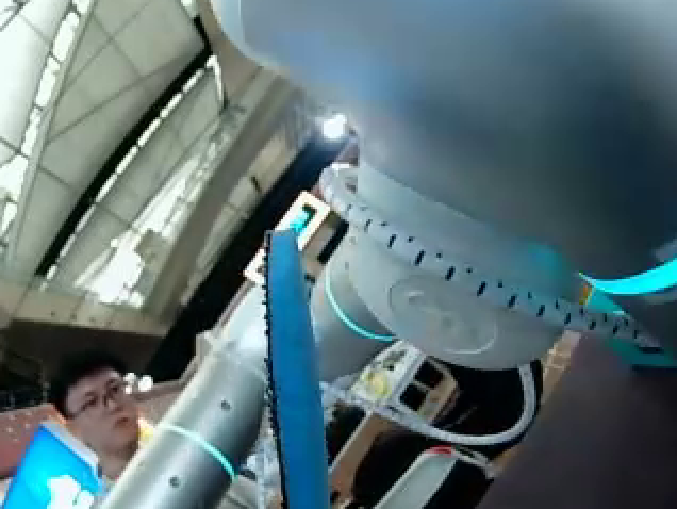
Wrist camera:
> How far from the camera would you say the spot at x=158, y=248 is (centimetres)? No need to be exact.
680
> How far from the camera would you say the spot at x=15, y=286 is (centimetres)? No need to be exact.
470
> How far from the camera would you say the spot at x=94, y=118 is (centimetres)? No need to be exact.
503
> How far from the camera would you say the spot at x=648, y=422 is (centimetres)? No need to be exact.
52
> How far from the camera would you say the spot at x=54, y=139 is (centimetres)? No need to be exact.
457
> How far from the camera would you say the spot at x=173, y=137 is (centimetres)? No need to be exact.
631
